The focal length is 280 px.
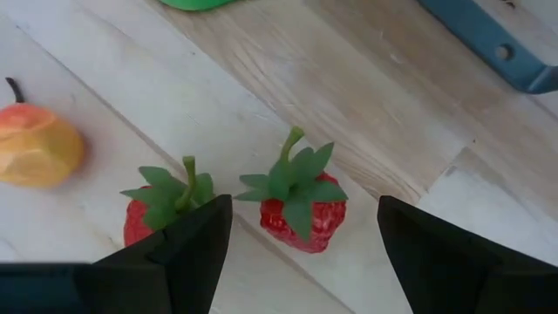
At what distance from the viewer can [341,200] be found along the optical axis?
0.317ft

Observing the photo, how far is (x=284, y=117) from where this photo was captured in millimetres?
123

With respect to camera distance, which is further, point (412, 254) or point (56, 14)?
point (56, 14)

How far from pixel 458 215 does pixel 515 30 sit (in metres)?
0.09

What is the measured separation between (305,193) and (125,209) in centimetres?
8.1

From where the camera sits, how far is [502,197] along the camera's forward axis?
0.12 metres

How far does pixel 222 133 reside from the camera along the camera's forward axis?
123mm

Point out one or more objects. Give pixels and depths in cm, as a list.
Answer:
- orange-yellow fruit [37,146]: 9.9 cm

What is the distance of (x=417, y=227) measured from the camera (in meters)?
0.08

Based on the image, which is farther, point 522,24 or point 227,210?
point 522,24

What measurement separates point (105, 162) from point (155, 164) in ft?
0.07

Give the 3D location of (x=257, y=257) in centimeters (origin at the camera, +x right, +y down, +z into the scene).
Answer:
(-1.0, 4.4, 12.4)

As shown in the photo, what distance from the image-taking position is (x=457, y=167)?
12.4 cm

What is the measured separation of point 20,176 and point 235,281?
0.09 meters

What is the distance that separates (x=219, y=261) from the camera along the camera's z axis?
0.09 m

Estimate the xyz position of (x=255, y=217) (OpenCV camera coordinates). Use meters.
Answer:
(-0.011, 0.026, 0.123)

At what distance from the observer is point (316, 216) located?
9.4 centimetres
